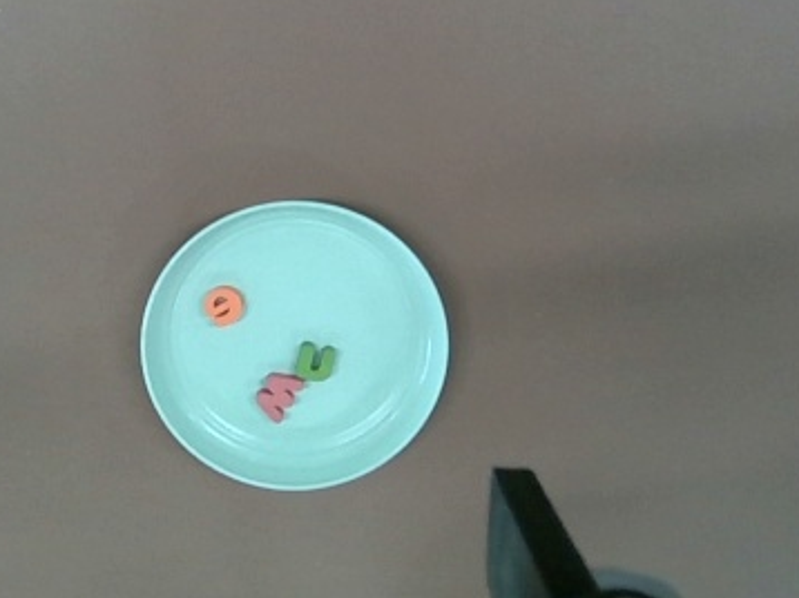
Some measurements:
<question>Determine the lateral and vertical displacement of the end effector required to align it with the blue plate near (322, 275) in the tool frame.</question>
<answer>Right by 1.2 in and down by 2.1 in</answer>
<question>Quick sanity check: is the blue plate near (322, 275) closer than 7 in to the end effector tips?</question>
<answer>No</answer>
